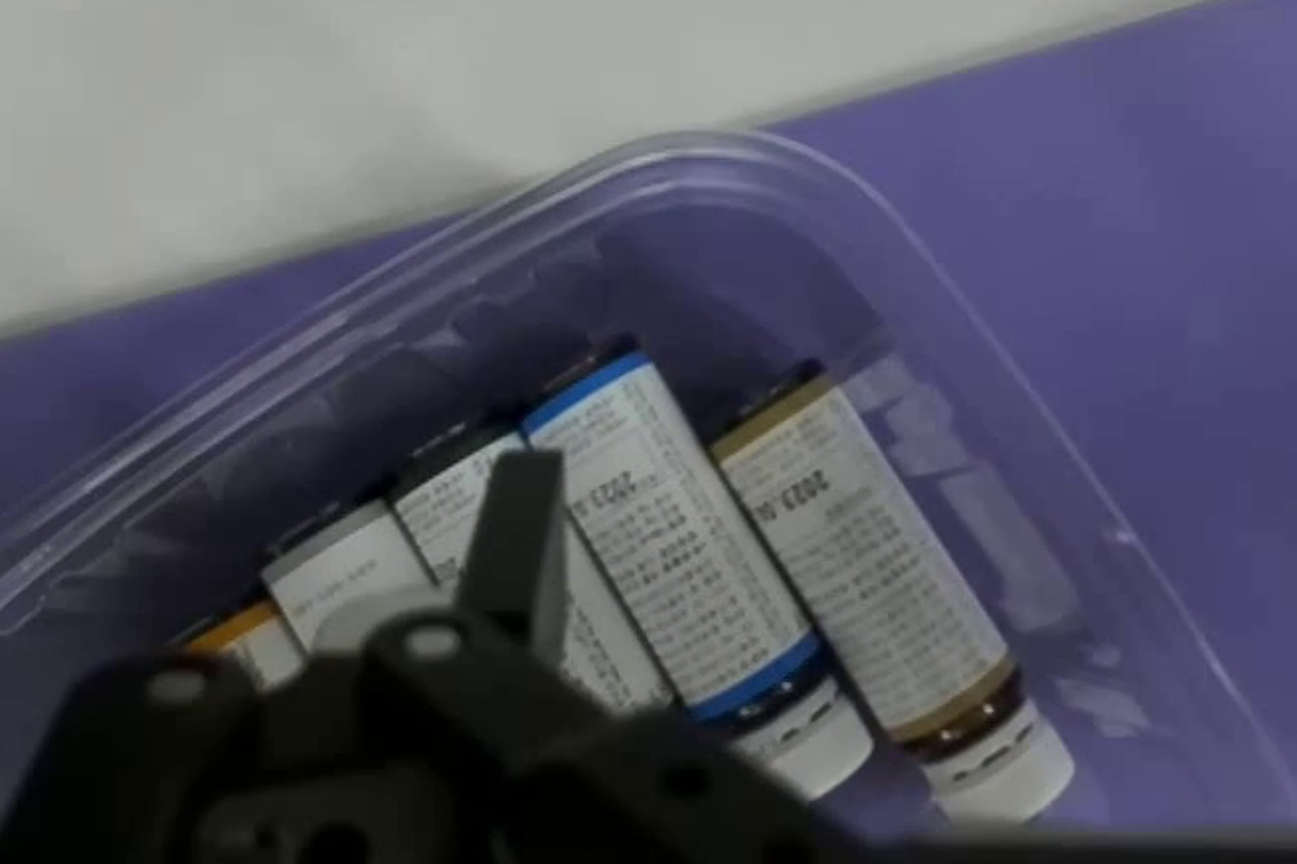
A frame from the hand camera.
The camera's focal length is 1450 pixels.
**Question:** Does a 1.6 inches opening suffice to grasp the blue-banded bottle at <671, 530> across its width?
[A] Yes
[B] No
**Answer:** [A]

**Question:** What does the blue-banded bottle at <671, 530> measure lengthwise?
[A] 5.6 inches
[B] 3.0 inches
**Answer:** [B]

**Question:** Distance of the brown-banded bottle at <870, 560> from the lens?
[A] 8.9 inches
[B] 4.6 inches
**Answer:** [A]

